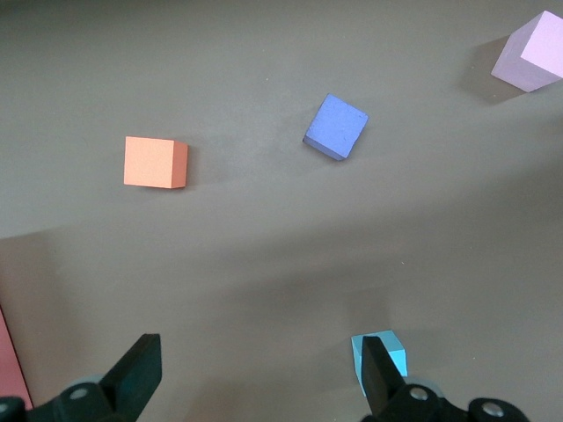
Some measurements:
How far does the camera sit from the surface at (110, 275)? -> From where the picture was taken, the surface at (110, 275) is about 49.6 centimeters away.
i need the depth for the surface at (452, 323) -> In this image, the depth of the surface at (452, 323) is roughly 50.5 centimeters.
Checking: how far is the surface at (452, 323) from the surface at (41, 16)? -> The segment joining the surface at (452, 323) and the surface at (41, 16) has a length of 72.5 centimeters.
I want to know how far the surface at (270, 192) is from the camera. -> In this image, the depth of the surface at (270, 192) is roughly 48.5 centimeters.
Looking at this photo, what's the depth of the surface at (536, 309)? -> From the lens, the surface at (536, 309) is about 50.3 centimeters away.
What's the camera depth reading for the surface at (262, 280)? -> The surface at (262, 280) has a depth from the camera of 49.8 centimeters.
Distance of the surface at (354, 301) from the lens? -> In camera coordinates, the surface at (354, 301) has a depth of 50.1 centimeters.
